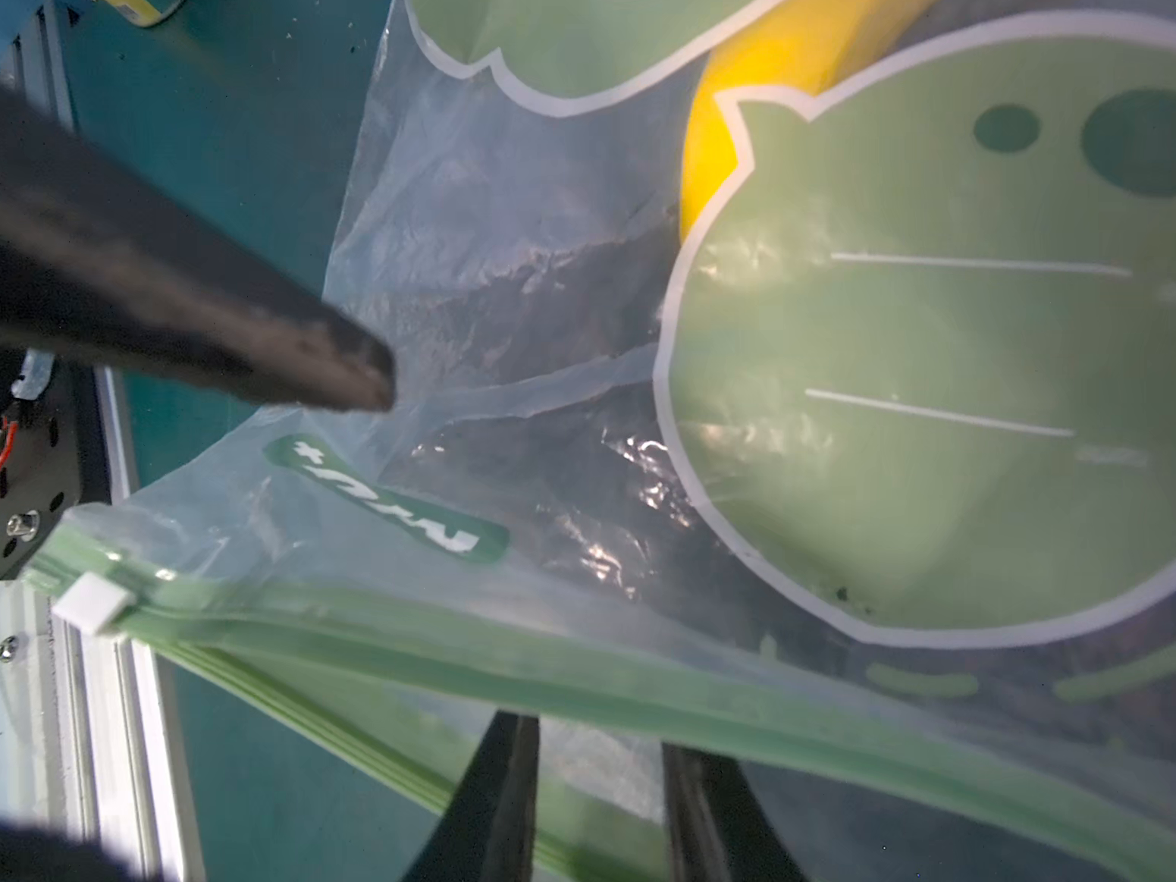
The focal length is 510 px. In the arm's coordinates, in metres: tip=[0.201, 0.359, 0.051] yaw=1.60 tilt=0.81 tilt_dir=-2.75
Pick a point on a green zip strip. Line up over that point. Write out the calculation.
Green zip strip: pixel (649, 684)
Spot straight below the gripper: (589, 718)
Error right in the image ~ 0.011 m
Error up in the image ~ 0.006 m
Image right, in the arm's axes = (cos(yaw), sin(yaw)) = (cos(1.60), sin(1.60)) = (-0.029, 1.000)
Image up, in the arm's axes = (-sin(yaw), cos(yaw)) = (-1.000, -0.029)
Move = error right * image right + error up * image up = 0.011 * (-0.029, 1.000) + 0.006 * (-1.000, -0.029) = (-0.006, 0.011) m
Goal = tip + move = (0.201, 0.359) + (-0.006, 0.011) = (0.195, 0.370) m
Distance to move = sqrt((-0.006)**2 + 0.011**2) = 0.013 m
Lined up before moving (within 0.02 m)? 0.013 < 0.02, so yes
